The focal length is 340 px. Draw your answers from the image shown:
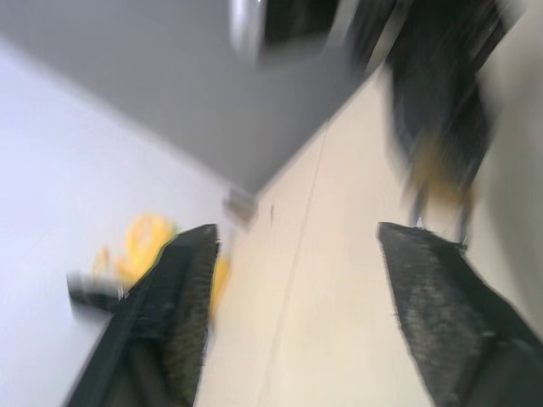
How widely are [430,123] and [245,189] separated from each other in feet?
2.231

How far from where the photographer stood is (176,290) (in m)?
0.065

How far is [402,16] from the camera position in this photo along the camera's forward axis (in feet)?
0.367

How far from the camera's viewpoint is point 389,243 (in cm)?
9.4

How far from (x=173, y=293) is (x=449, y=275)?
0.177 feet

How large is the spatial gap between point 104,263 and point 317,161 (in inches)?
15.62

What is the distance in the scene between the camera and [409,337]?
81mm

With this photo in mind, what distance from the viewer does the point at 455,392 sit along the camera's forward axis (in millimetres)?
64

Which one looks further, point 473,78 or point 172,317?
point 473,78

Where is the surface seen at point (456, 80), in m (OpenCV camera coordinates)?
(0.054, -0.036, 0.096)

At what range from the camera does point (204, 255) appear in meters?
0.083

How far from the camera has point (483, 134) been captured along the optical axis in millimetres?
95

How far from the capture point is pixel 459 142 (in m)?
0.095

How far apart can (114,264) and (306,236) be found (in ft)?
1.142

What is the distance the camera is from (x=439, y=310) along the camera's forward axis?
0.067 m

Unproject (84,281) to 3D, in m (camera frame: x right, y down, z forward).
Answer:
(-0.305, 0.125, 0.541)

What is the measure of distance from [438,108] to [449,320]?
63mm

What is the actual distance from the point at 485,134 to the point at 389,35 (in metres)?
0.049

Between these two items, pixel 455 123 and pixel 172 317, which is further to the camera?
pixel 455 123

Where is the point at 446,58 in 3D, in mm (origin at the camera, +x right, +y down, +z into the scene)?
(53, -44, 99)
